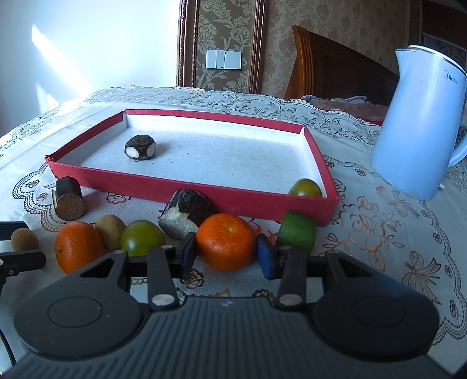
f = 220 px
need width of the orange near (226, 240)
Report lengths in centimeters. 3.6 cm
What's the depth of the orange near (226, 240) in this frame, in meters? 0.126 m
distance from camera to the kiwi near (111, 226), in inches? 5.7 in
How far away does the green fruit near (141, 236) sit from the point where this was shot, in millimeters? 139 mm
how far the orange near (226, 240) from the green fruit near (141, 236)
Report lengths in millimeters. 59 mm
